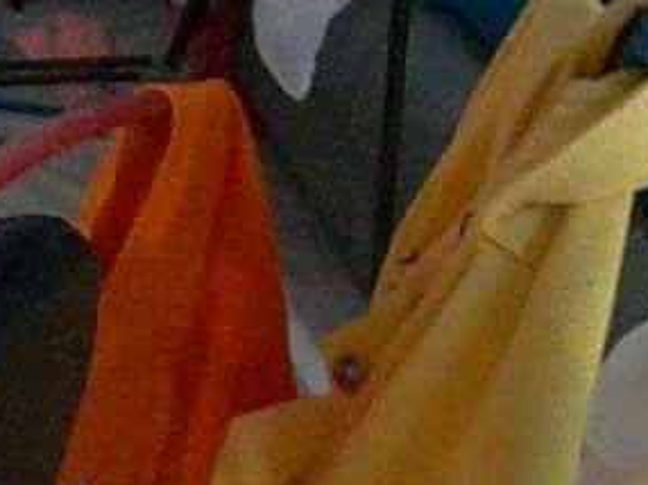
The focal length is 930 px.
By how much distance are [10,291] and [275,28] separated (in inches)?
38.65

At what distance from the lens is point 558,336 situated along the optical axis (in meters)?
0.199

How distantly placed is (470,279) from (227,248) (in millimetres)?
138

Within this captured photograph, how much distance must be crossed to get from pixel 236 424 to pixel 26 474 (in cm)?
24.7

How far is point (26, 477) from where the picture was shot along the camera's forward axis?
0.266ft

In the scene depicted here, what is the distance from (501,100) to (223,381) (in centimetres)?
17.0

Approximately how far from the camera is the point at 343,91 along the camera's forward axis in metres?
0.988

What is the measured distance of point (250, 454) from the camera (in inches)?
12.49

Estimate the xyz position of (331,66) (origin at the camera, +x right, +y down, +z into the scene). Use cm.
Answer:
(0.9, -19.1, 99.5)

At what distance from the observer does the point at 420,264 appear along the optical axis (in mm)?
272

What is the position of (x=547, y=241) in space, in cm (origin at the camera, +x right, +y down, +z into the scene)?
(5.1, 0.0, 20.8)

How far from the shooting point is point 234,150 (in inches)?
12.64

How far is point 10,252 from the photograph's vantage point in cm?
8.6

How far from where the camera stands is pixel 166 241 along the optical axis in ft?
0.992

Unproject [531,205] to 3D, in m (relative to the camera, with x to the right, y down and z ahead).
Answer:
(0.047, -0.009, 0.208)

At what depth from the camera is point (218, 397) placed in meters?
0.364

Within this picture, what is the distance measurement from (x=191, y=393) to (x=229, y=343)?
25 mm

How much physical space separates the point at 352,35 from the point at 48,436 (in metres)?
0.905
